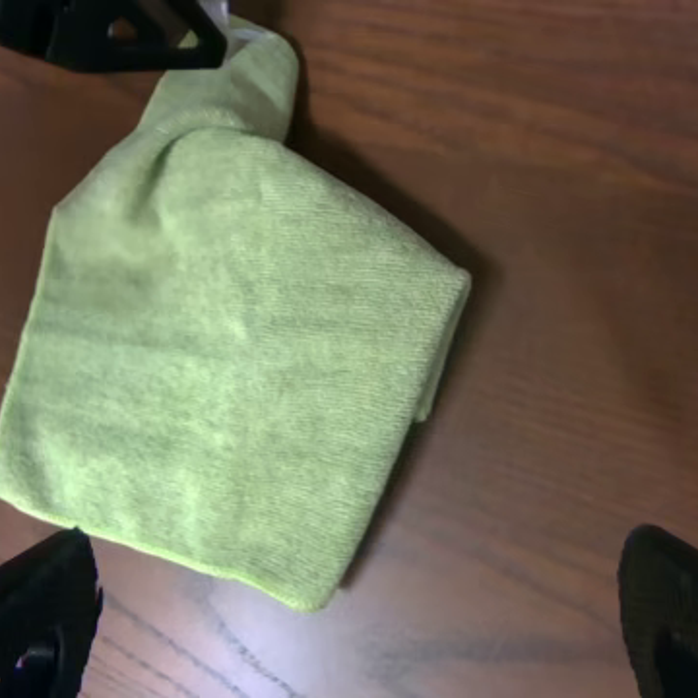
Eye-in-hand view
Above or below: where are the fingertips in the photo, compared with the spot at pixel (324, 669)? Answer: above
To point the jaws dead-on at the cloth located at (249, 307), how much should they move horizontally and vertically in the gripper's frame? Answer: 0.047 metres to the left and 0.031 metres down
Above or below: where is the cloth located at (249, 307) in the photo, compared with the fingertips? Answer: above
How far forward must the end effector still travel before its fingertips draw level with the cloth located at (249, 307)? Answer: 0.195 metres
